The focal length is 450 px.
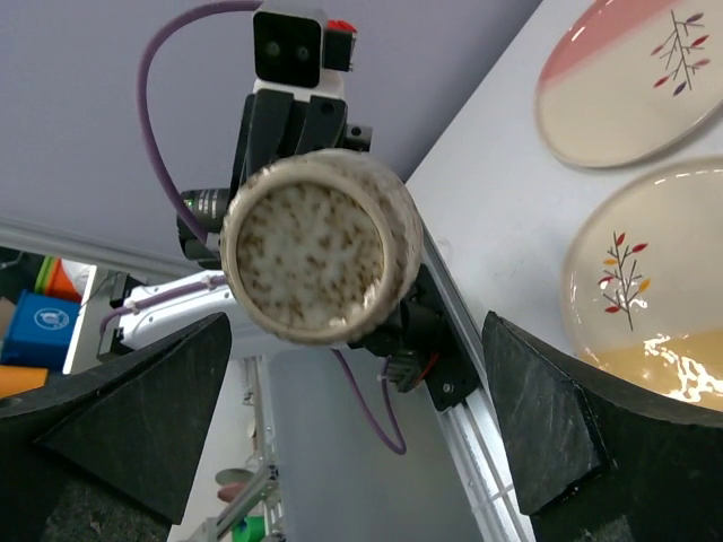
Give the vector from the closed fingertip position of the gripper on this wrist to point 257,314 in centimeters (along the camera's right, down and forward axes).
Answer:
(-3.4, -0.2, 0.6)

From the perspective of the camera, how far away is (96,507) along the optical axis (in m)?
0.078

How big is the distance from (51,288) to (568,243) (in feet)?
9.587

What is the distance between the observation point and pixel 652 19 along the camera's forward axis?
0.429 meters

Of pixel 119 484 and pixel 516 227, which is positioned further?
pixel 516 227

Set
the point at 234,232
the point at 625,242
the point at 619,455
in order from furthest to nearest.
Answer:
1. the point at 625,242
2. the point at 234,232
3. the point at 619,455

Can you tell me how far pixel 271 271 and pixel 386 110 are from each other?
574 mm

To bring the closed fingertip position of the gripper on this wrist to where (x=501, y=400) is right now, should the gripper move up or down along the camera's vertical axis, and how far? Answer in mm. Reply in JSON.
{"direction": "down", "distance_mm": 20}

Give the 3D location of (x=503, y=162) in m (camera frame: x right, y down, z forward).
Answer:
(0.167, -0.134, 0.557)

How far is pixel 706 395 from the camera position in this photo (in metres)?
0.322

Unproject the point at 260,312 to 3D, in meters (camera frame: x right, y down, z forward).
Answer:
(-0.039, 0.015, 0.155)

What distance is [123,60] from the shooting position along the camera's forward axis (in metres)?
0.527

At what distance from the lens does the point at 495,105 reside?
0.595 meters

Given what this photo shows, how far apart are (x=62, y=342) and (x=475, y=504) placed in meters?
2.599

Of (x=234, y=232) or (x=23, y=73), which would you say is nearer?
(x=234, y=232)

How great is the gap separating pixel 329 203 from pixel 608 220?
0.362 meters

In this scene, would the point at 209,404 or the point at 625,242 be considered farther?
the point at 625,242

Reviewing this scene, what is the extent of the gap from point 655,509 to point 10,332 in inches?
114.34

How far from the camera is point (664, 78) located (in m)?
0.405

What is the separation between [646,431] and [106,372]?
0.099 m

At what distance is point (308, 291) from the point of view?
15.3 centimetres

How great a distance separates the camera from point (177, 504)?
11.0 centimetres

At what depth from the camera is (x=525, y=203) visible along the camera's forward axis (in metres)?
0.510

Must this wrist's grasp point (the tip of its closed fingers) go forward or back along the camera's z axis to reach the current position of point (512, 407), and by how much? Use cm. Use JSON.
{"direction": "back", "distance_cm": 3.1}

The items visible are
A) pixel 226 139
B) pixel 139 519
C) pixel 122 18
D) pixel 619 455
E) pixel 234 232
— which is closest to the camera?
pixel 619 455

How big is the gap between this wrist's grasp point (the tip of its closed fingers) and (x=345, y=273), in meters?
0.017

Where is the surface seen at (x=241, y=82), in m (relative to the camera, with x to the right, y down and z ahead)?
(-0.173, -0.249, 0.590)
